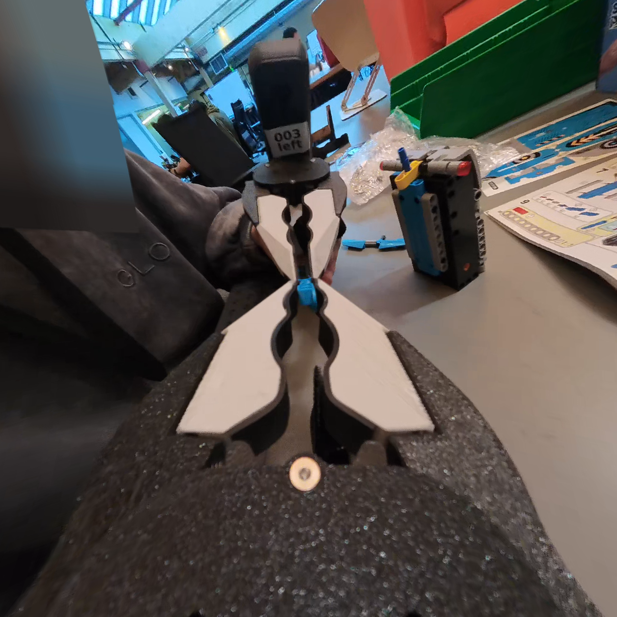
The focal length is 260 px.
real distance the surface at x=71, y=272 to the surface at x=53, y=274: 0.014 meters
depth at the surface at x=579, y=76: 0.362 meters
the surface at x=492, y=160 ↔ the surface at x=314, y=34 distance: 4.472 meters
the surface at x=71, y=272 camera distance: 0.226 meters
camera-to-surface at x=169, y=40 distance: 4.758 meters
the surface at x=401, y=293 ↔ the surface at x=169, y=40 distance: 7.158 meters
